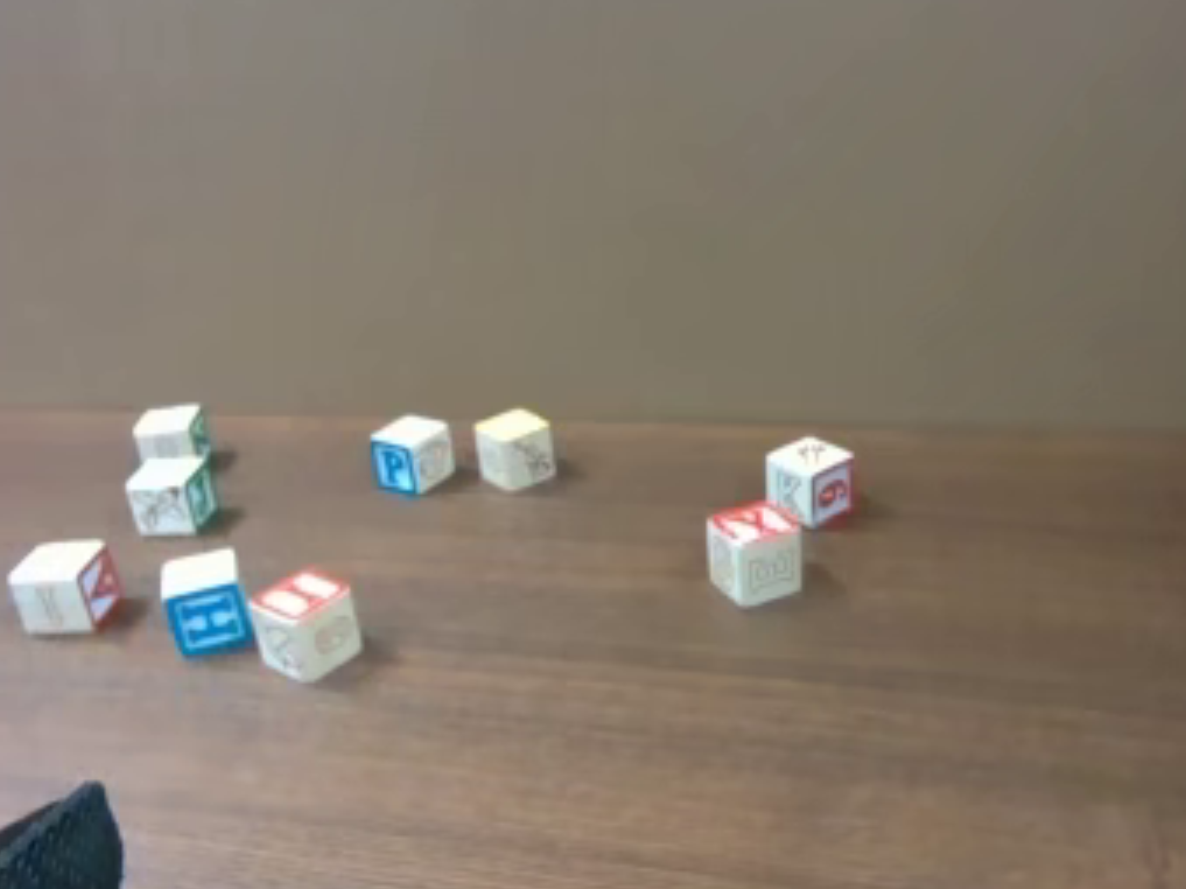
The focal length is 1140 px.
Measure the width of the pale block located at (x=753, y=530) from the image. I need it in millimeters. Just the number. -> 36
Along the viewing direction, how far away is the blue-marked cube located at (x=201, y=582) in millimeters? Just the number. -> 462
